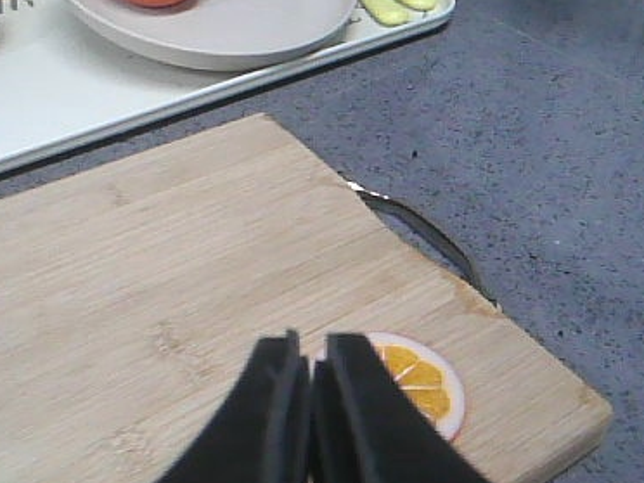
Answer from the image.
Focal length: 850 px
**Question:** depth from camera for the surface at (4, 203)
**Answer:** about 39.0 cm

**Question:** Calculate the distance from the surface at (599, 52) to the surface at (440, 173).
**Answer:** about 18.1 cm

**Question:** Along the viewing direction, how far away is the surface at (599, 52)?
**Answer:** about 54.9 cm

